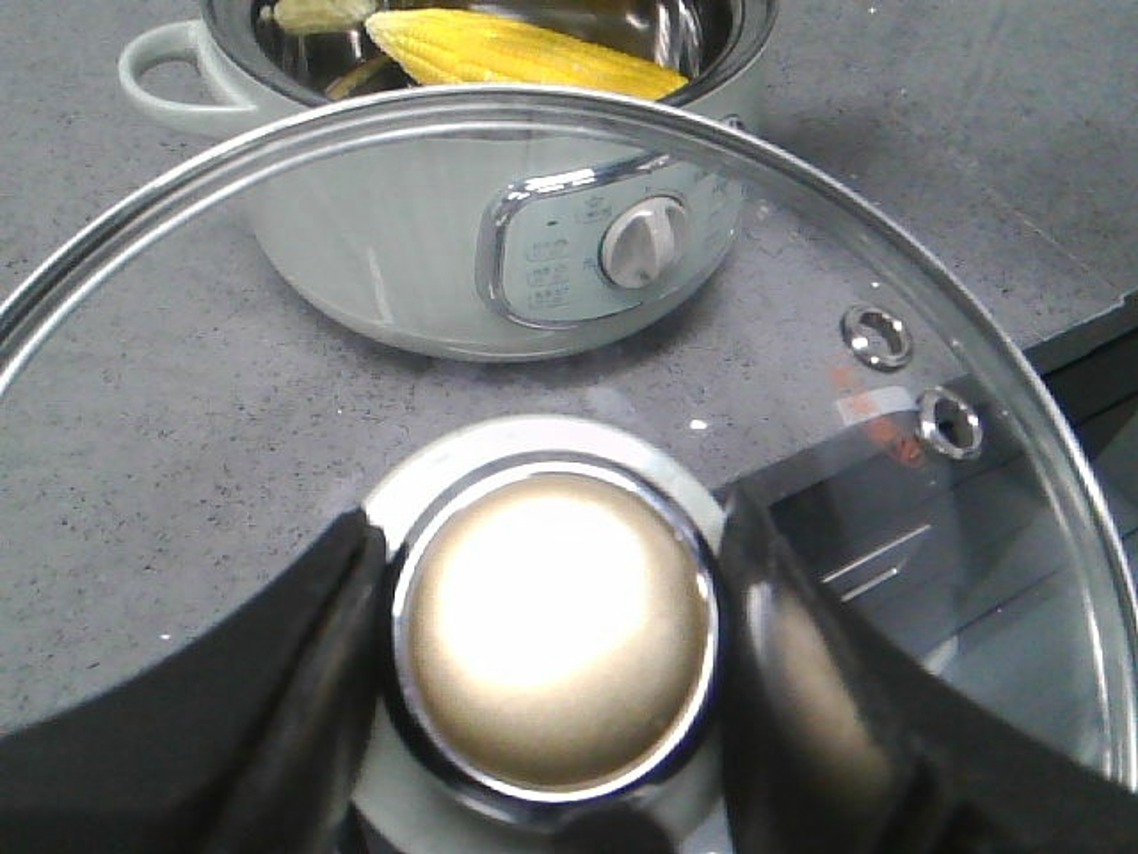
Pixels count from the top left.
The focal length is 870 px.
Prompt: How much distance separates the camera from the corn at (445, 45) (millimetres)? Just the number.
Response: 429

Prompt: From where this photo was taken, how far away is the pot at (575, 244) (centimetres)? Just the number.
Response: 32.4

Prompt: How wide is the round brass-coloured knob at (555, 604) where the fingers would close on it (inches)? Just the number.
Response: 1.5

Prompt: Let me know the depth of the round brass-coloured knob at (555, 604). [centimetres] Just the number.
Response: 10.6

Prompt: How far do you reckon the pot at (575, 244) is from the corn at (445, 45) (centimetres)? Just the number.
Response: 16.7

